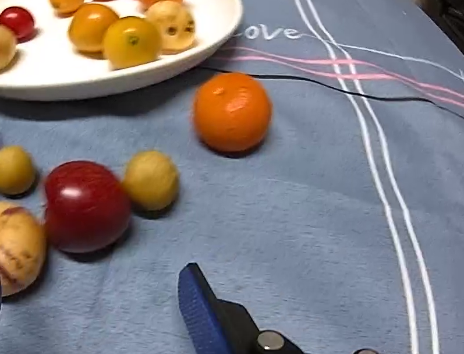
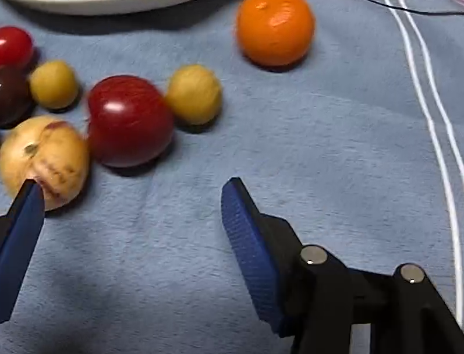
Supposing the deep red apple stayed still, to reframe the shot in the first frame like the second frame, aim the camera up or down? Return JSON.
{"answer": "down"}
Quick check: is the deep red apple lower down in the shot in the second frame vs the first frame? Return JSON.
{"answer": "no"}
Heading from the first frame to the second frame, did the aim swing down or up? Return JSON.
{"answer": "down"}
